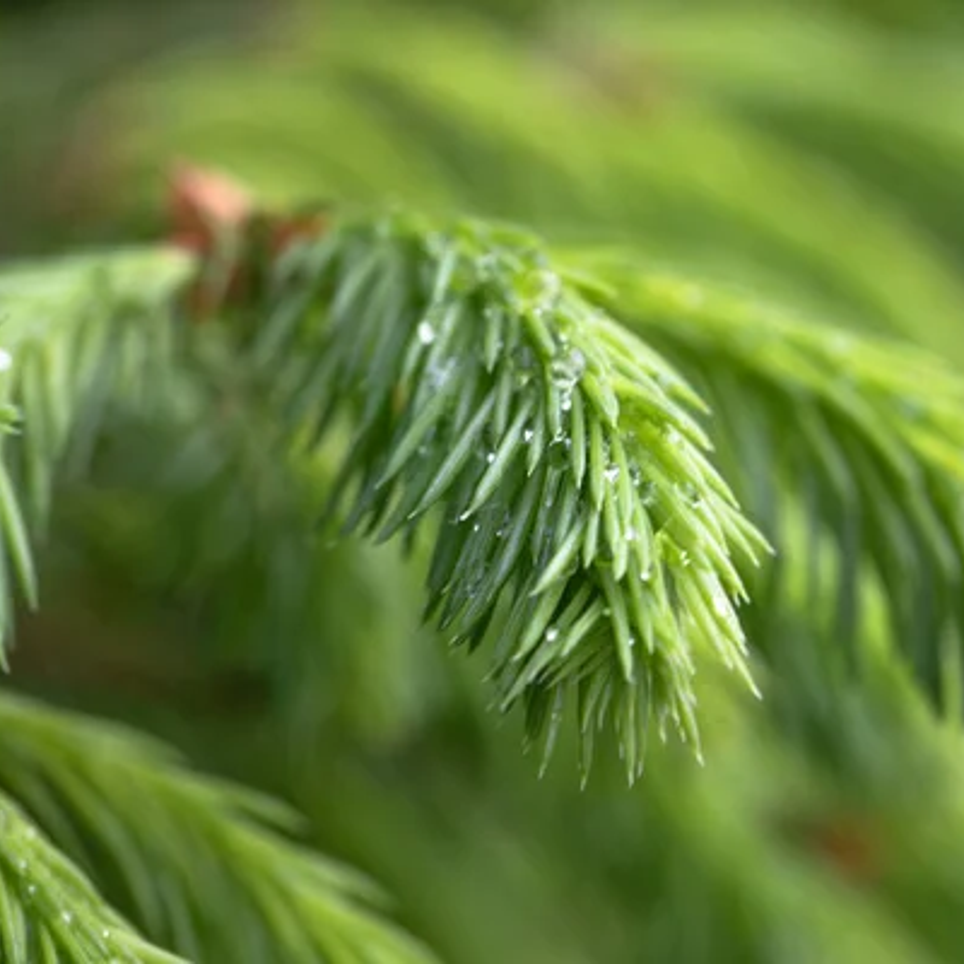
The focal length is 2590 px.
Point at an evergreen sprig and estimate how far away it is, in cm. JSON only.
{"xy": [516, 463], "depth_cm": 22.4}
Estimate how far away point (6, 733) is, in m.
0.253
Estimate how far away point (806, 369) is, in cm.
26.6
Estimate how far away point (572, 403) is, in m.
0.225
